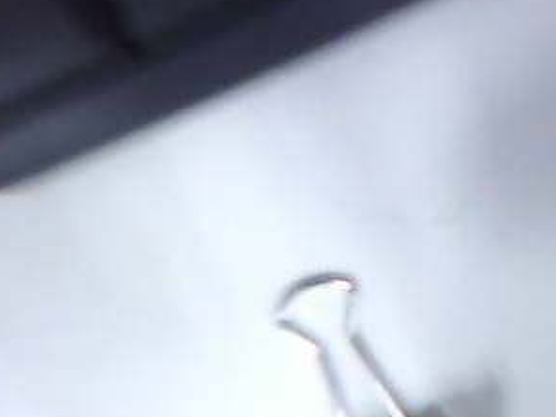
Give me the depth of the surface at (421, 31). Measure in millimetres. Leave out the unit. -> 133
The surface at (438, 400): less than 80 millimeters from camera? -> No
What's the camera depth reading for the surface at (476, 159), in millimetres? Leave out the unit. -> 136
